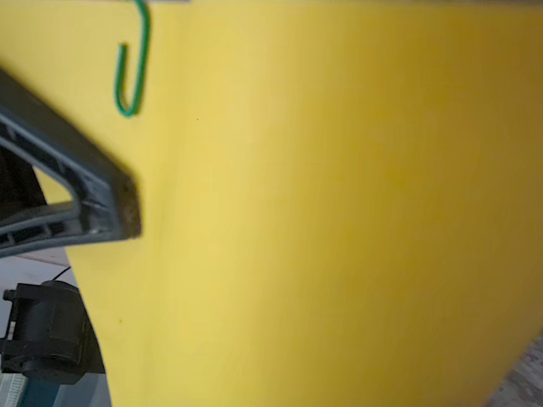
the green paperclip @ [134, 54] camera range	7.6 centimetres
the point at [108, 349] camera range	11.7 centimetres
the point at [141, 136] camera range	8.1 centimetres
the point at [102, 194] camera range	8.7 centimetres
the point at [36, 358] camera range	36.8 centimetres
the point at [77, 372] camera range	39.2 centimetres
